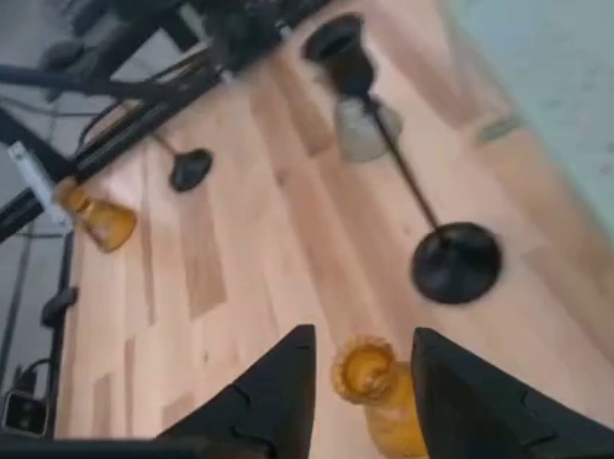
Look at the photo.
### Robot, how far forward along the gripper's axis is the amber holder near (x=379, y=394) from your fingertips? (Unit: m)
0.113 m

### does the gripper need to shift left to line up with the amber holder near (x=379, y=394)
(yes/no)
no

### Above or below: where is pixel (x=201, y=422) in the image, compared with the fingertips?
below

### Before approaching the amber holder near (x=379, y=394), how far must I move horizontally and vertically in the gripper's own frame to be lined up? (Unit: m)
right by 0.021 m, then down by 0.095 m

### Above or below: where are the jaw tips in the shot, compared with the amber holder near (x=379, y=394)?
above

